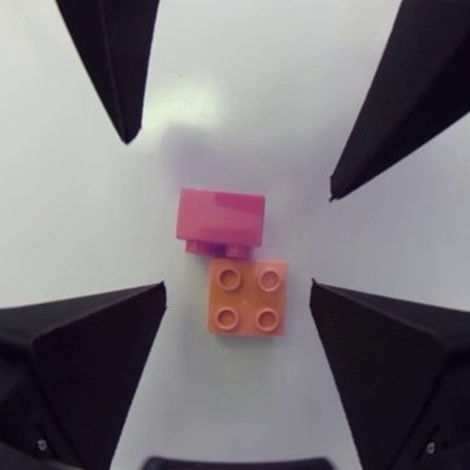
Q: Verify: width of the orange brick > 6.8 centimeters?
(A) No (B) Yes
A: A
